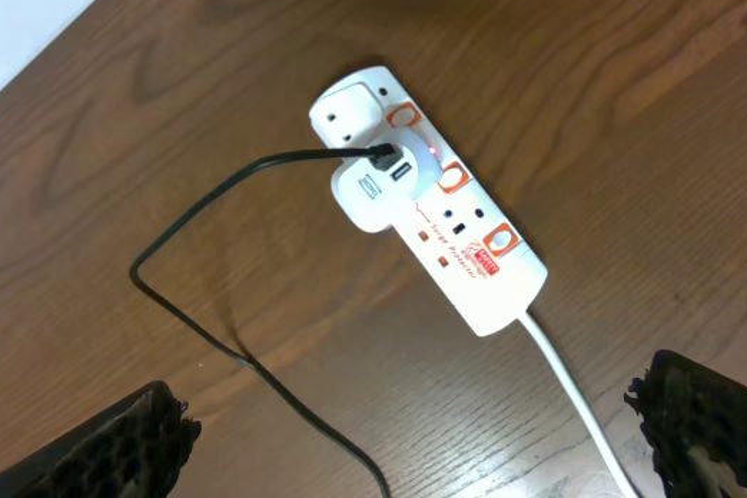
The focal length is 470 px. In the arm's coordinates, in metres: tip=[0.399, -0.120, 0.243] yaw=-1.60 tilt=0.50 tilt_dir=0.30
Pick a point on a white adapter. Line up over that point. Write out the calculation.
White adapter: at (420, 196)
Going straight down, the gripper lands at: (454, 302)
Gap right in the picture ≈ -0.023 m
Gap up in the picture ≈ 0.072 m
Picture right, in the arm's axes = (cos(yaw), sin(yaw)) = (cos(-1.60), sin(-1.60)) = (-0.029, -1.000)
Picture up, in the arm's axes = (-sin(yaw), cos(yaw)) = (1.000, -0.029)
Move = gap right · picture right + gap up · picture up = -0.023 · (-0.029, -1.000) + 0.072 · (1.000, -0.029) = (0.073, 0.021) m
Goal = tip + move = (0.399, -0.120) + (0.073, 0.021) = (0.472, -0.099) m
Length of the move = √(0.073² + 0.021²) = 0.076 m
Lined up already (within 0.02 m)? 0.076 ≥ 0.02, so no
